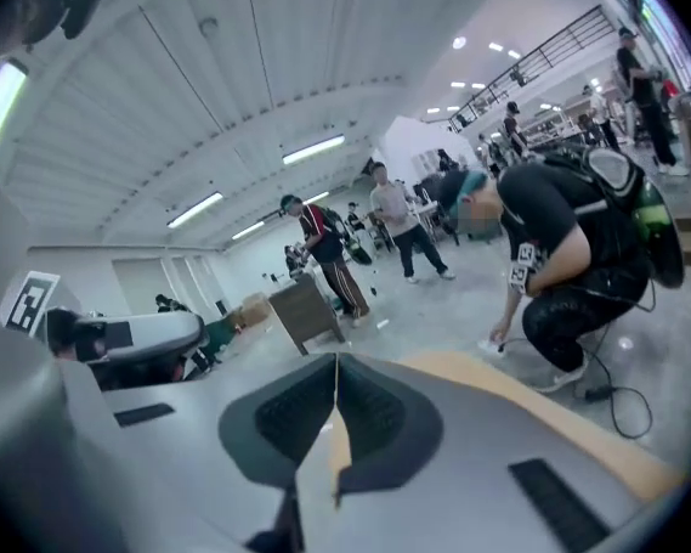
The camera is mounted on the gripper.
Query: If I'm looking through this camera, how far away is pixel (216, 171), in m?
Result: 2.384 m.
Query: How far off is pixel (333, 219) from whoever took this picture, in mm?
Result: 1932 mm.
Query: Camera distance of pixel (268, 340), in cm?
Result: 284.1 cm.
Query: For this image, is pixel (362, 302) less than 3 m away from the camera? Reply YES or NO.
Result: YES.
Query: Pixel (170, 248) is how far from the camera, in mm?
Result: 3530 mm.
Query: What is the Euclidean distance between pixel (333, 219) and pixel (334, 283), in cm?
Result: 72.0 cm.
